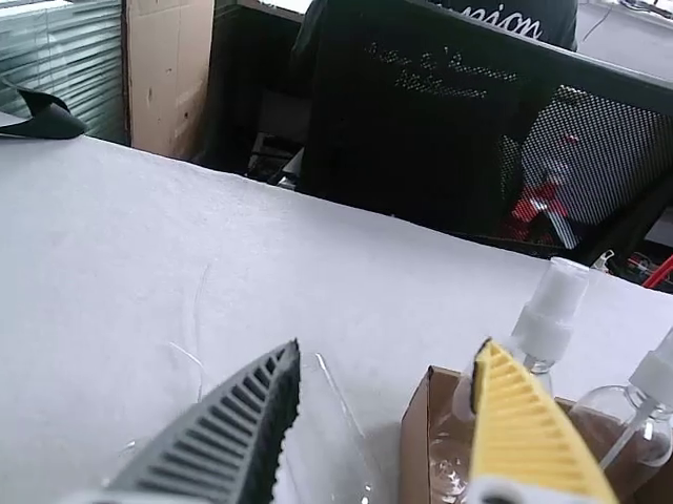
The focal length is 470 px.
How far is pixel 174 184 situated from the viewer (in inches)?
22.12

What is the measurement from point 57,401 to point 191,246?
19.7 centimetres

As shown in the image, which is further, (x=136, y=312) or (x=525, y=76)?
(x=525, y=76)

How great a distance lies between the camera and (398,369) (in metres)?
0.402

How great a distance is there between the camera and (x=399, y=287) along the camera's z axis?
0.494 metres

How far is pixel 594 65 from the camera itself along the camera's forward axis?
599 mm

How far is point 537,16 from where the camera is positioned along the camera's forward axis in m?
0.723

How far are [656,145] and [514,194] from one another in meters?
0.196

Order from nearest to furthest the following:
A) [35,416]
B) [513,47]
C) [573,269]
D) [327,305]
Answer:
[573,269] → [35,416] → [327,305] → [513,47]

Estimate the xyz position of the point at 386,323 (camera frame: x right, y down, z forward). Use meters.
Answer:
(0.045, 0.066, 0.444)

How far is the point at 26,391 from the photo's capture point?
315 millimetres

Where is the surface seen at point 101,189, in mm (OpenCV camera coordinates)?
(-260, -71, 523)

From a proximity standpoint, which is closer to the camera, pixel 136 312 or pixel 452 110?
pixel 136 312

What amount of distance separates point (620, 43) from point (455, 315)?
193.9 centimetres

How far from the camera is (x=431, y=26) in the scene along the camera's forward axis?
61.7 centimetres

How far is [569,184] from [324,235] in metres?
0.424

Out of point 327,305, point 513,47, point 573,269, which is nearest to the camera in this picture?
point 573,269

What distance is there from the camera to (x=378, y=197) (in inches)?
31.92

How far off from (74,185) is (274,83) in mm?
1689

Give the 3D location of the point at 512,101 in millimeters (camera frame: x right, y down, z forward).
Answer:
(242, -212, 659)

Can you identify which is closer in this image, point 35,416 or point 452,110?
point 35,416

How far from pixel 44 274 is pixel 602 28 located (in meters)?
2.153

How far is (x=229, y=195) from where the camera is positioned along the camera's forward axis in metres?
0.566
